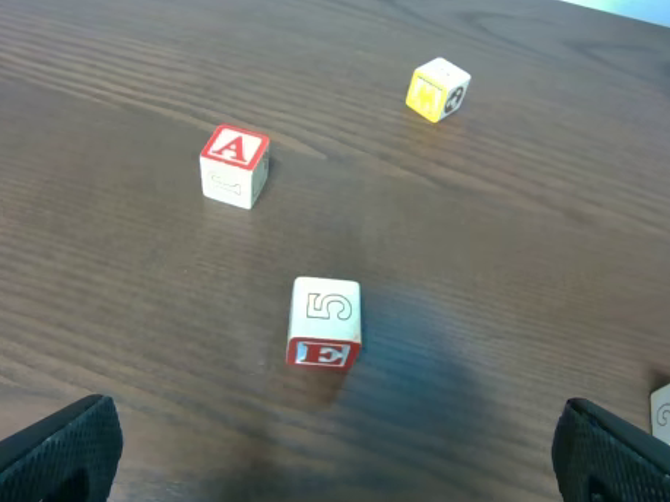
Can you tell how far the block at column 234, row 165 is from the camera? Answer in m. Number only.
0.248
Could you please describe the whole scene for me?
Several small cubes marked with letters, numbers or drawings are spread out on a dark wood-grain surface. One is cut off at the right edge of the view. The dark tips of a gripper reach in from the lower left and lower right corners.
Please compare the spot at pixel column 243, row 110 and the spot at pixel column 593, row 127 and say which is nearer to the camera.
spot at pixel column 243, row 110
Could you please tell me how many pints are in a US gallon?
Eight pints.
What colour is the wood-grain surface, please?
Dark brown.
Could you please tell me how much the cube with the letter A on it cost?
I'm sorry, but I can't tell its price from a photo.
